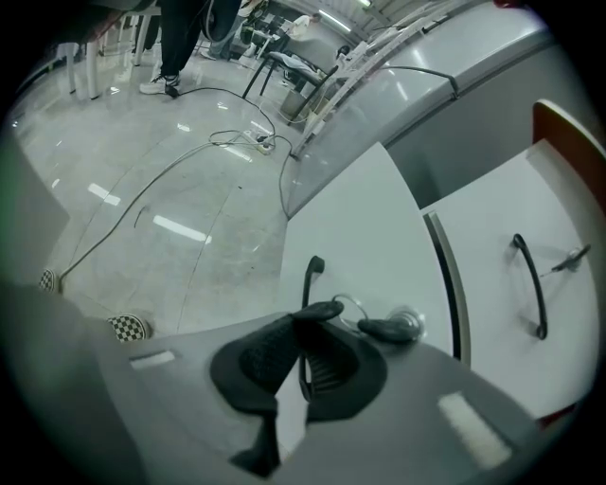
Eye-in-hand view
**Tell which is farther away: the black drawer handle located at 310,275 or pixel 208,261. Tell me briefly.**
Pixel 208,261 is more distant.

**What distance is pixel 196,247 from the camera at? Tell me briefly.**
It's 378 mm away.

**Is pixel 365,291 nearer to the point the photo was taken from than pixel 336,145? (yes/no)**
Yes.

**camera to pixel 307,276 distance pls
Tell me briefly.**
The depth is 123 mm.

**Estimate depth: pixel 329,172. Tell me briefly.**
400 mm from the camera.

